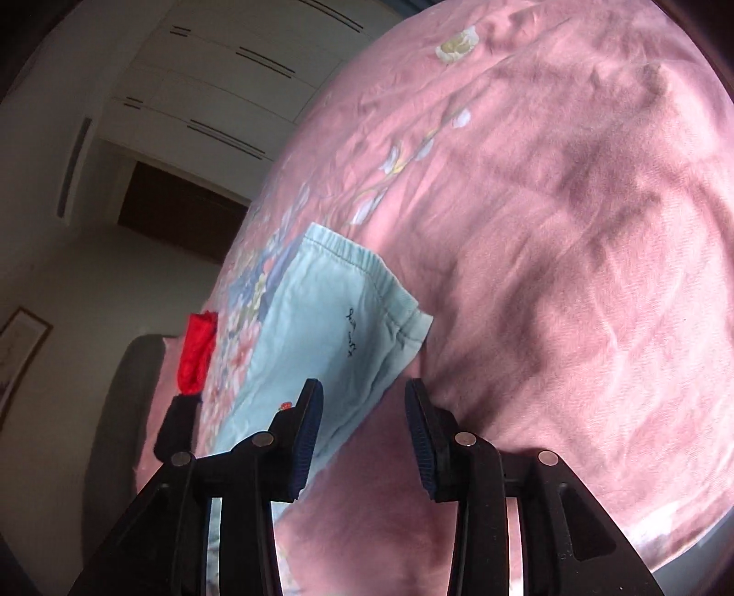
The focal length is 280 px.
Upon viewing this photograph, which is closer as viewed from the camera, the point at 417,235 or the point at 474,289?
the point at 474,289

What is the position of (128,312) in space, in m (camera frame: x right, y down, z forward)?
(-2.136, -0.010, 1.868)

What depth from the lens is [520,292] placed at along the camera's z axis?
0.285 ft

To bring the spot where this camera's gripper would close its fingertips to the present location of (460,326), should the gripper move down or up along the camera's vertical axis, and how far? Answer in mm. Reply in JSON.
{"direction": "up", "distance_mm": 32}

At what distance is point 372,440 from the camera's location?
12.2 cm

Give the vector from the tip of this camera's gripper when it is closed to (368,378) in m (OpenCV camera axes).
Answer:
(0.000, -0.005, 0.008)

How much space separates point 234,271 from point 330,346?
639 millimetres

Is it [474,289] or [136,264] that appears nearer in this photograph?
[474,289]

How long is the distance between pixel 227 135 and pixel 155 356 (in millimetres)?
1837

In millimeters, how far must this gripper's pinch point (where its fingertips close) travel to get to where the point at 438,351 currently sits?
40

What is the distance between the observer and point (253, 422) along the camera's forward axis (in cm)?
24.6

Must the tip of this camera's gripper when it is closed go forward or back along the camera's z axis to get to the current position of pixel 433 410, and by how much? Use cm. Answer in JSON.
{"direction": "back", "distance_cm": 4.1}

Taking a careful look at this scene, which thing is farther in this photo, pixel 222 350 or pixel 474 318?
pixel 222 350

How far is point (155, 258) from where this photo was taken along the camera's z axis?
269.7 cm

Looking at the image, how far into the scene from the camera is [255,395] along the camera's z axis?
9.92 inches

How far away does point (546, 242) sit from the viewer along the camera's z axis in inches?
3.26

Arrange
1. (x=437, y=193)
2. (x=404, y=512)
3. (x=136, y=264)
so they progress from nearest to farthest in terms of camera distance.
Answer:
1. (x=404, y=512)
2. (x=437, y=193)
3. (x=136, y=264)

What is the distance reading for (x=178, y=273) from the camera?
2806mm

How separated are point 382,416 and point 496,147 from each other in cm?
14.6

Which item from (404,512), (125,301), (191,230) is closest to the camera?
(404,512)

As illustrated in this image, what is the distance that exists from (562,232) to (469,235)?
0.149 ft

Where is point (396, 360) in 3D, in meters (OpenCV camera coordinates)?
(0.014, 0.021, 0.127)

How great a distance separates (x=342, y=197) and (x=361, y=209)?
0.06 metres

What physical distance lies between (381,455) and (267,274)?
14.60 inches

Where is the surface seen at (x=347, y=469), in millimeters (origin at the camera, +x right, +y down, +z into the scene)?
(-9, 77, 125)

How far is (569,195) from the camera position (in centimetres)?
7.7

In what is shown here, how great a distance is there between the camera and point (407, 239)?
0.512ft
